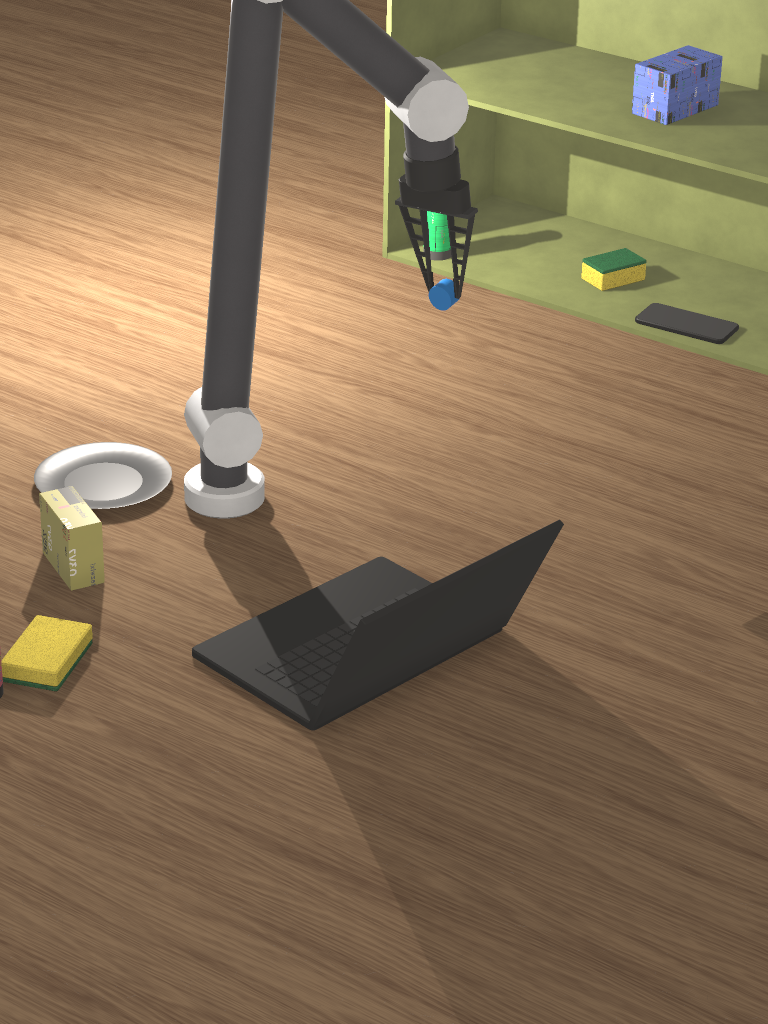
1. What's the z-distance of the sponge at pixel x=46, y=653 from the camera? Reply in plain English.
In this image, the depth of the sponge at pixel x=46, y=653 is roughly 2.84 meters.
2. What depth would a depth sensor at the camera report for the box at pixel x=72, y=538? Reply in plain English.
The distance between the camera and the box at pixel x=72, y=538 comes out to 2.98 meters.
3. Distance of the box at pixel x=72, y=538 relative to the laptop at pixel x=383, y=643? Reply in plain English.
A straight line from the laptop at pixel x=383, y=643 to the box at pixel x=72, y=538 would be 0.48 meters long.
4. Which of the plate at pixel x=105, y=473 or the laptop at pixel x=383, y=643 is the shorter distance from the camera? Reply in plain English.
In the comparison between the plate at pixel x=105, y=473 and the laptop at pixel x=383, y=643, the closer to the camera is the laptop.
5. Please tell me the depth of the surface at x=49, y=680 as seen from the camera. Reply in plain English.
Seen from the camera, the surface at x=49, y=680 lies at a depth of 2.82 meters.
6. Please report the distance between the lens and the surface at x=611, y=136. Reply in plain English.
Seen from the camera, the surface at x=611, y=136 lies at a depth of 3.56 meters.
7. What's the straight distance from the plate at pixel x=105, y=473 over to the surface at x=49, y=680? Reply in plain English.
The distance separating the plate at pixel x=105, y=473 and the surface at x=49, y=680 is roughly 0.51 meters.
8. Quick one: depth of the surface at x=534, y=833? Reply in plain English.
The surface at x=534, y=833 lies at roughly 2.61 meters from the camera.
